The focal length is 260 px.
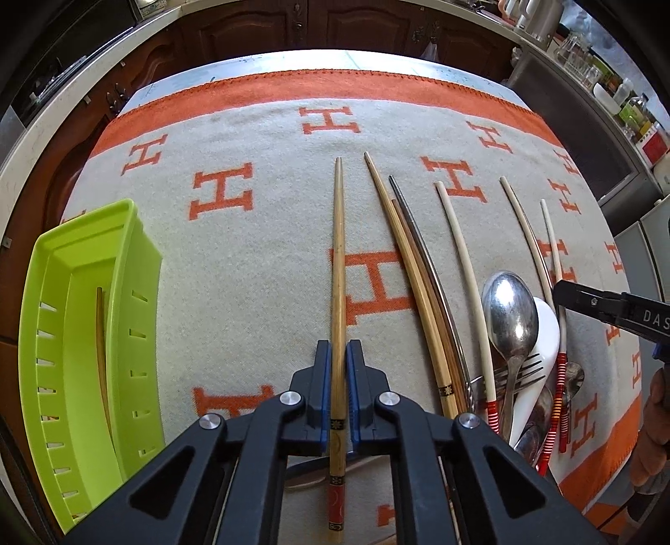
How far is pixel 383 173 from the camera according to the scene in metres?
0.169

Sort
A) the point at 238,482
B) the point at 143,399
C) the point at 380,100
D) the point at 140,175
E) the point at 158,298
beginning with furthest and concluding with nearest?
the point at 380,100
the point at 140,175
the point at 158,298
the point at 143,399
the point at 238,482

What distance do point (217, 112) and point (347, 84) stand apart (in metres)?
0.136

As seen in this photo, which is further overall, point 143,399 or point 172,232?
point 172,232

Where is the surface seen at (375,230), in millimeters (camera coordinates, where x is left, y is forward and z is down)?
(-26, 153, -33)

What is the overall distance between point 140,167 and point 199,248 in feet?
0.400

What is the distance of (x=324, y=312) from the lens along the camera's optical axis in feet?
0.443

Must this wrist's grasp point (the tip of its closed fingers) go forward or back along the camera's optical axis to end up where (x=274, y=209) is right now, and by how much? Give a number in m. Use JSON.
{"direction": "forward", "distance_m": 0.023}

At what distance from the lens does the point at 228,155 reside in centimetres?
16.8

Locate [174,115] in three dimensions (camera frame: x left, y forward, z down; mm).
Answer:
(165, 187, -175)

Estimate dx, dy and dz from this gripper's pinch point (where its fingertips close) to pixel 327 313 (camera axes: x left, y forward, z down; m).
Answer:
(0.003, 0.004, -0.019)

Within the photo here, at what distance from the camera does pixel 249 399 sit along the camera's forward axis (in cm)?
11.7

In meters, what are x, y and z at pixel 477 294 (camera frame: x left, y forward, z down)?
(-0.087, 0.139, 0.007)

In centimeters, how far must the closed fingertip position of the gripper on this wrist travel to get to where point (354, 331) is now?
1.5

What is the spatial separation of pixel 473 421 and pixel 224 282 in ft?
0.444

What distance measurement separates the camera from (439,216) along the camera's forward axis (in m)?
0.161

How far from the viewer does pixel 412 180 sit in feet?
0.555

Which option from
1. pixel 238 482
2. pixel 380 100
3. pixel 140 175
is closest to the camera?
pixel 238 482

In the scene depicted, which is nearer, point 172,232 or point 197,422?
point 197,422

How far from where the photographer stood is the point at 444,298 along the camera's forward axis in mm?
136

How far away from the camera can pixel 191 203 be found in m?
0.152

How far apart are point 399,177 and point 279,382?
15.3 centimetres

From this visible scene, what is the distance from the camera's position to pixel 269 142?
0.174 m

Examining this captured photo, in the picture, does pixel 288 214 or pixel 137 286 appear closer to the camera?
pixel 137 286

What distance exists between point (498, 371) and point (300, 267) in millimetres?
130

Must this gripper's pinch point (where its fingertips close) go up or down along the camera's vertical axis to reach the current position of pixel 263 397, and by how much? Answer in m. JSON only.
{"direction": "down", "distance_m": 0.023}

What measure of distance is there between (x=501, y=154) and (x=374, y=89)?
14.8cm
